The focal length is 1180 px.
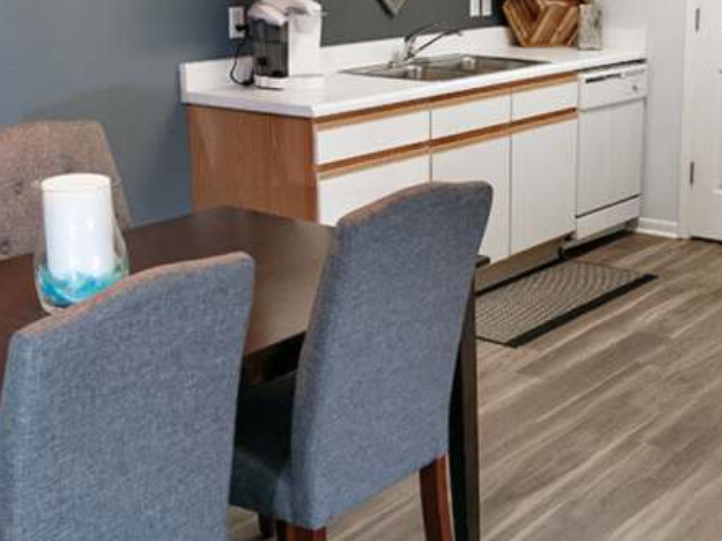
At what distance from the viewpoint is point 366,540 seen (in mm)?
2963

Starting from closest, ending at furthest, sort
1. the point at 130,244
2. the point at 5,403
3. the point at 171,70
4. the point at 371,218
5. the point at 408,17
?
the point at 5,403
the point at 371,218
the point at 130,244
the point at 171,70
the point at 408,17

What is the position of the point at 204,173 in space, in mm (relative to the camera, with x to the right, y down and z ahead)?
(-538, -347, 4216)

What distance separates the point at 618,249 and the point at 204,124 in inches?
83.5

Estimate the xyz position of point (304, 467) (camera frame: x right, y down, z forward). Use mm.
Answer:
(-96, 358, 2230)

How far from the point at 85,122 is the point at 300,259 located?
75 centimetres

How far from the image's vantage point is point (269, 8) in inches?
161

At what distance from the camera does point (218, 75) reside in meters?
4.22

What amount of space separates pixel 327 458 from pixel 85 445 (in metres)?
0.62

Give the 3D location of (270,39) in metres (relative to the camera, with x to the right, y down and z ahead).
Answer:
(-0.31, -0.80, 4.10)

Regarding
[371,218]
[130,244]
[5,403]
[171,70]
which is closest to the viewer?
[5,403]

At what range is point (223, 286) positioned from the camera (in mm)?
1795

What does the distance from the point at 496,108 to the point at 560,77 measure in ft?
1.53

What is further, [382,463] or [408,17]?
[408,17]

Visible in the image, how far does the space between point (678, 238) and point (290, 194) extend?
2.27 metres

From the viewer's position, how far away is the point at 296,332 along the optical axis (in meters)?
2.23

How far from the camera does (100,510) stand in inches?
70.3

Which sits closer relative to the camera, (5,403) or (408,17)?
(5,403)

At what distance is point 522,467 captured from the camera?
10.7ft

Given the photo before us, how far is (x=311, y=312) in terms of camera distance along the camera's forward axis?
2.17m

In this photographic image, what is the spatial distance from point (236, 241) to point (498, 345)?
5.28 feet

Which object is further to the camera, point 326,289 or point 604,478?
point 604,478

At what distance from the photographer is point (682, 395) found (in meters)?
3.68
